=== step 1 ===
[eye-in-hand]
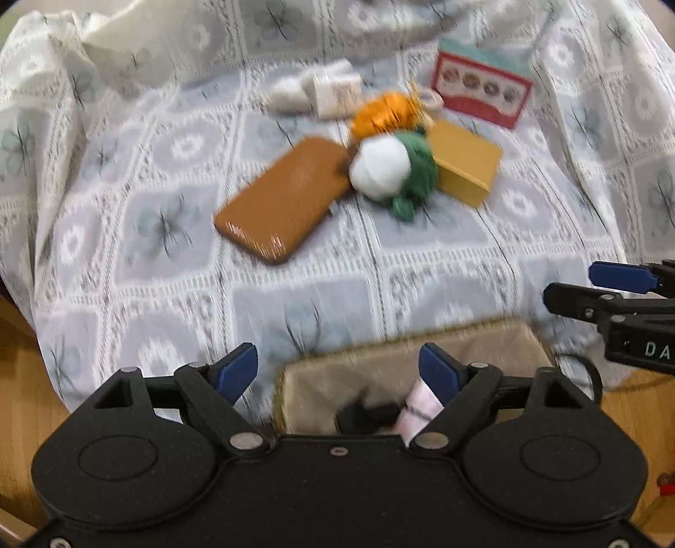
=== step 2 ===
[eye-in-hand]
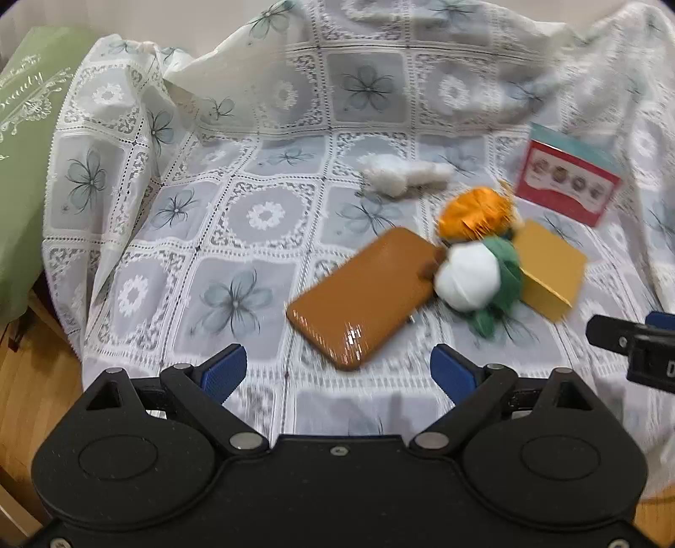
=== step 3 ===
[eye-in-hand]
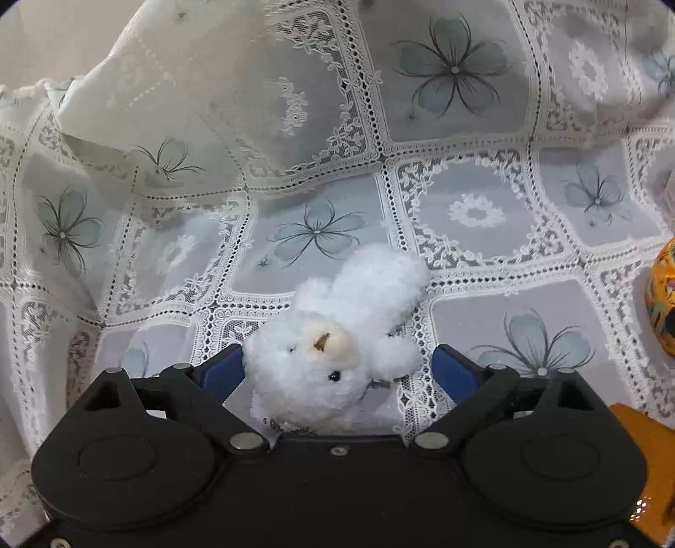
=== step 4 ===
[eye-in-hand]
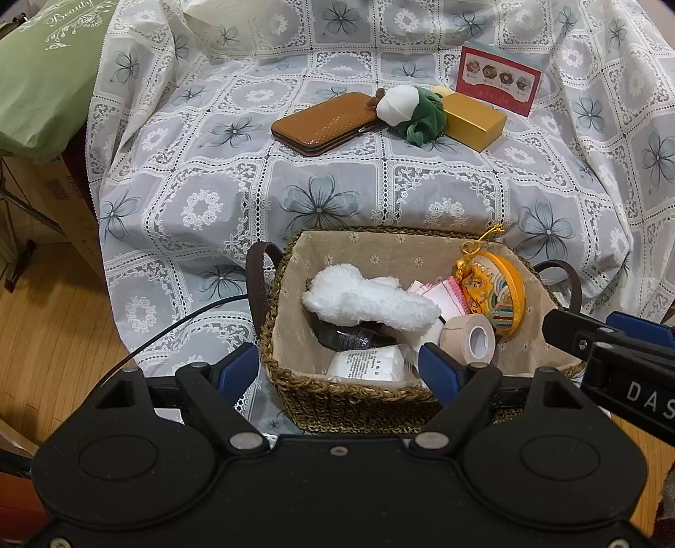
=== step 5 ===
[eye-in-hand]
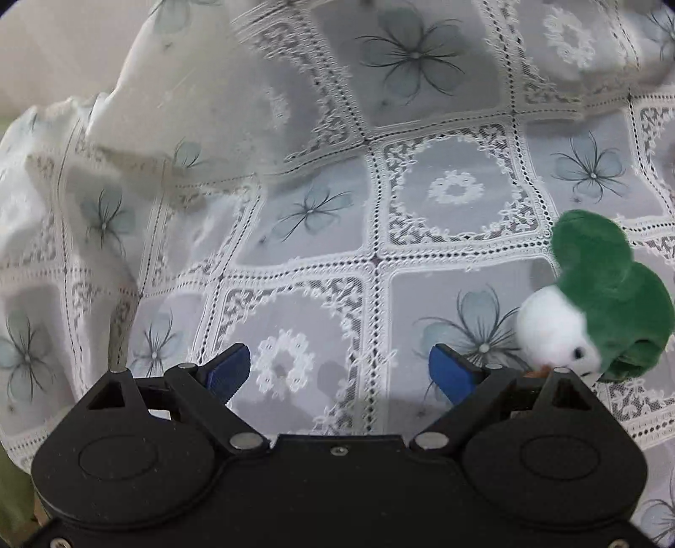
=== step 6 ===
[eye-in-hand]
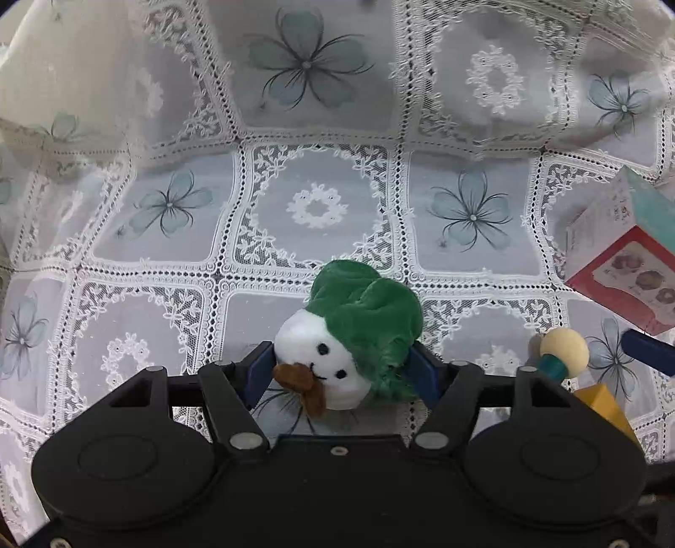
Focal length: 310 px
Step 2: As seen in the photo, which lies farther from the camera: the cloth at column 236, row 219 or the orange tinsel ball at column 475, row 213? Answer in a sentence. My answer is the cloth.
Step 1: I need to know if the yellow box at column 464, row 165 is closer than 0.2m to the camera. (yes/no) no
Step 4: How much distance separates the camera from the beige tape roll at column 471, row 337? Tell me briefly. Maybe 0.248m.
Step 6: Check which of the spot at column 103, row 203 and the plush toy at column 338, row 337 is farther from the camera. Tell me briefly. The spot at column 103, row 203.
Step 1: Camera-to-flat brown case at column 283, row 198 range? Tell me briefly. 0.261m.
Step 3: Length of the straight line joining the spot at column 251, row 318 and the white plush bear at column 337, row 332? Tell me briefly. 0.086m
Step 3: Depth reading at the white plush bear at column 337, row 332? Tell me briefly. Roughly 0.118m.
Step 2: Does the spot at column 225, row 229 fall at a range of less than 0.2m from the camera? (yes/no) no
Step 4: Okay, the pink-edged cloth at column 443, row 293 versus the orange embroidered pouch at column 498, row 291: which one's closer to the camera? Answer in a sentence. The orange embroidered pouch is closest.
